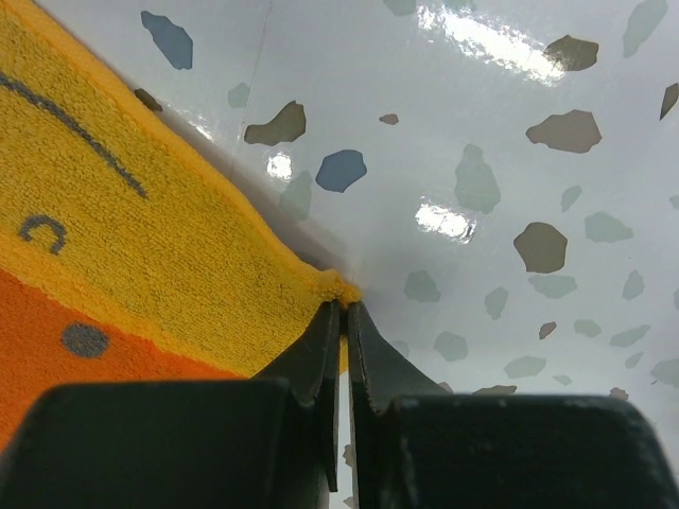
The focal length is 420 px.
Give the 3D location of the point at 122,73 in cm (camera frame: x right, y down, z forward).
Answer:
(-6.2, -5.1, 11.3)

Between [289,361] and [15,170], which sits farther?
[15,170]

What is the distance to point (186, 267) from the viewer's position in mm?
140

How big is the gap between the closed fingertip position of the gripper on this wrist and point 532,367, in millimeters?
80

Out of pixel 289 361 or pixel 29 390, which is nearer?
pixel 289 361

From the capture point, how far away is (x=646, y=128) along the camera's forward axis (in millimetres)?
117

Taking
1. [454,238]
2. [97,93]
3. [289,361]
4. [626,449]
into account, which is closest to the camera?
[626,449]

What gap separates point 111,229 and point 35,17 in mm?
59

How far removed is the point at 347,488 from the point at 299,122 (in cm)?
17.9

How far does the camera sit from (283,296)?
145 mm

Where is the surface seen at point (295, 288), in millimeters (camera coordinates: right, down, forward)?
(-18, 10, 143)

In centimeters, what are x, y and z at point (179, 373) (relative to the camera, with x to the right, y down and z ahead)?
(-6.6, 4.4, 16.3)

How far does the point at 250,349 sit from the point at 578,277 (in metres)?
0.120

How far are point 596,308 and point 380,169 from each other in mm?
95

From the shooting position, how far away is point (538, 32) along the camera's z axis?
10.6 centimetres

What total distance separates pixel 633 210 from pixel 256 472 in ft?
0.467

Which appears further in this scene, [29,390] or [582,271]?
[29,390]

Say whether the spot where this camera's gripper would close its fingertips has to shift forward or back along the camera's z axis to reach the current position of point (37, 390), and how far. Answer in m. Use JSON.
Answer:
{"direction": "forward", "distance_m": 0.018}

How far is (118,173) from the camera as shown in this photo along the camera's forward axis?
12.4 cm

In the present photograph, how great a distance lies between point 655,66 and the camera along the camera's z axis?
109 mm

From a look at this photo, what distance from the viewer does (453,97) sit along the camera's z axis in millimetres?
114

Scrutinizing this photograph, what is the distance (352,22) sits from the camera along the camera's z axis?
0.105 metres

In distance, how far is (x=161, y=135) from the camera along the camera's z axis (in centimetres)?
11.9

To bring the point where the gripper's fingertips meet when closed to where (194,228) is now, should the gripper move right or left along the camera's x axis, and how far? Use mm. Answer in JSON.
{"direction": "left", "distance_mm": 47}

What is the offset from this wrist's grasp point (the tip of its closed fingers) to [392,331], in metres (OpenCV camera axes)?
(0.018, 0.008, 0.007)

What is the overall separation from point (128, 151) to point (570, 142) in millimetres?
128

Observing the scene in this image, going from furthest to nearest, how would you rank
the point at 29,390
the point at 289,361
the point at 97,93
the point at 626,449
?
1. the point at 29,390
2. the point at 97,93
3. the point at 289,361
4. the point at 626,449
